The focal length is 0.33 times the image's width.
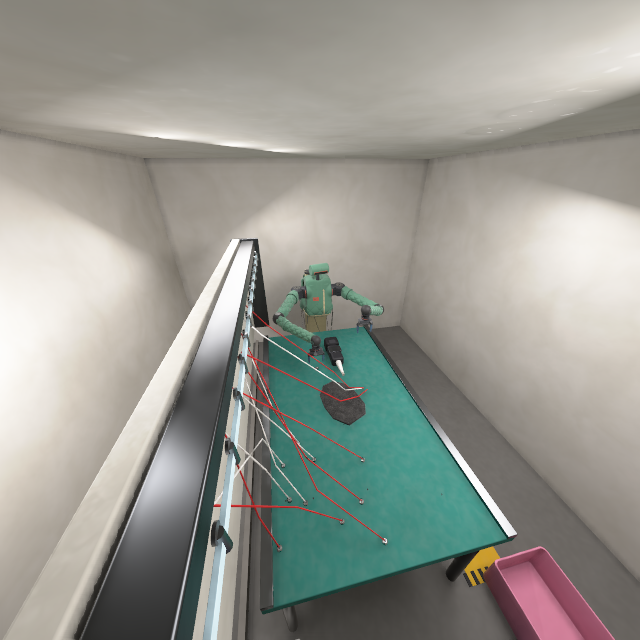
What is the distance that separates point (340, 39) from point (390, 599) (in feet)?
7.996

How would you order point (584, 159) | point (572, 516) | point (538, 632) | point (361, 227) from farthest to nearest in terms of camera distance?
point (361, 227) > point (572, 516) > point (584, 159) > point (538, 632)

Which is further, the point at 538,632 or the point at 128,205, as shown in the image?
the point at 128,205

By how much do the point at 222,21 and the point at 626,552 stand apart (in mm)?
3106

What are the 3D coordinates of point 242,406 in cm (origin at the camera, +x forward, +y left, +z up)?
(79.9, 25.7, -28.6)

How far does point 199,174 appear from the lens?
102.58 inches

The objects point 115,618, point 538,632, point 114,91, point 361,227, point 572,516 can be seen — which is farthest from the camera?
point 361,227

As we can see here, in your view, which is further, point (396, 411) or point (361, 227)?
point (361, 227)

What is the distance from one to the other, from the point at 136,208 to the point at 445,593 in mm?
3712

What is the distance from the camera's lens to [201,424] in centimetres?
56.6

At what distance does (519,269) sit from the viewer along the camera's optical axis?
2.019m

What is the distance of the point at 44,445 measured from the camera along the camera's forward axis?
1175 mm

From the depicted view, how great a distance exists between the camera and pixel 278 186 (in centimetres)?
280.3

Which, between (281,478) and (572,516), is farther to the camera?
(572,516)

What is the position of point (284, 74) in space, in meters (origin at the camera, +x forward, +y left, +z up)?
(0.591, 0.087, 0.602)

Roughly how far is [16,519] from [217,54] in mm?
1842

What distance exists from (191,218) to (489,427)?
393.1cm

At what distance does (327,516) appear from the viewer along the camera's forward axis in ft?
3.536

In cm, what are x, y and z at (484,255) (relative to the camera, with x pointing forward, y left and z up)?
(233.9, -159.5, 62.5)

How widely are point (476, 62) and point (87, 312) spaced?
213.8 cm

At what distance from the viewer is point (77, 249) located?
1.500 m

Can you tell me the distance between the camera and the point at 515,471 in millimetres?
2065

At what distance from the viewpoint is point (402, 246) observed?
3.463 m
